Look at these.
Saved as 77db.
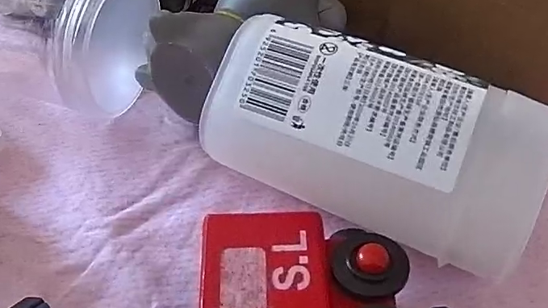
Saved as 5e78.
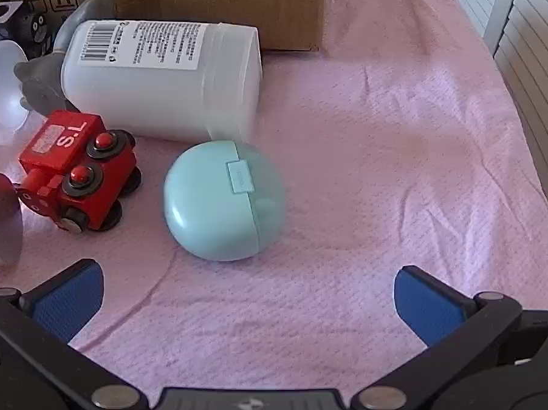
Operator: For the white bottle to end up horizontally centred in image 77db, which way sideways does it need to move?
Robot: left
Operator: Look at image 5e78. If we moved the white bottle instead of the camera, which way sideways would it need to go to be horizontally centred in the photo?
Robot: right
